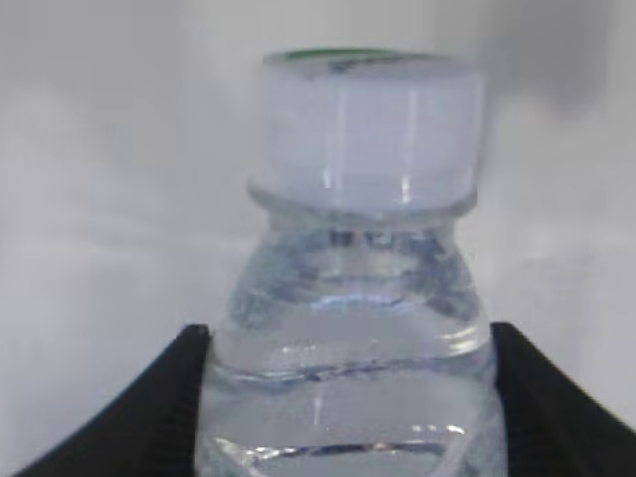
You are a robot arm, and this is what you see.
### Is it the case that the white cap seen at (x=367, y=129) lies farther from the camera than the spot at (x=500, y=165)? Return a boolean.
false

### Not the pixel distance, the real one: how far is the spot at (x=533, y=425) from the spot at (x=500, y=165)? Use a full sentence.
Measured point to point, the spot at (x=533, y=425) and the spot at (x=500, y=165) are 8.8 centimeters apart.

### Tell me which of the spot at (x=24, y=407) and the spot at (x=264, y=39) sits nearer to the lens. Use a full sentence.
For the spot at (x=24, y=407) versus the spot at (x=264, y=39), closer to the camera is the spot at (x=264, y=39).

### Estimate depth: the spot at (x=4, y=364). Use a full sentence.
From where the picture was taken, the spot at (x=4, y=364) is about 19.2 centimeters away.

### Who's farther from the camera here, the spot at (x=558, y=436) or the spot at (x=362, y=167)? Use a full sentence.
Of the spot at (x=558, y=436) and the spot at (x=362, y=167), the more remote from the camera is the spot at (x=362, y=167).

### Find the distance between the spot at (x=533, y=425) and the camera. Answer in a sentence.
The distance between the camera and the spot at (x=533, y=425) comes out to 8.7 centimeters.

### Q: distance between the white cap seen at (x=367, y=129) and the spot at (x=264, y=39)? Use a full sentence.
The spot at (x=264, y=39) lies at a distance from the white cap seen at (x=367, y=129) of about 3.6 centimeters.

